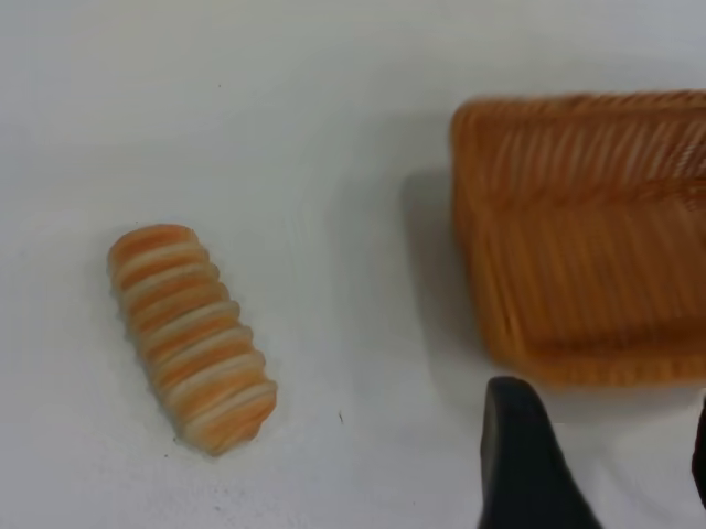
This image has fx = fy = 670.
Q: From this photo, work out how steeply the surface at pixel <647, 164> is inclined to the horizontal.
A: 68 degrees.
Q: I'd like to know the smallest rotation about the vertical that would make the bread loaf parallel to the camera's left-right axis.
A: 61 degrees.
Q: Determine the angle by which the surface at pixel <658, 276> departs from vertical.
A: 82 degrees.
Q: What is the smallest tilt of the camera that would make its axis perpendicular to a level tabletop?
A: 31 degrees.
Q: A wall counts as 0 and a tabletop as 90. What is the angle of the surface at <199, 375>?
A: 76 degrees.
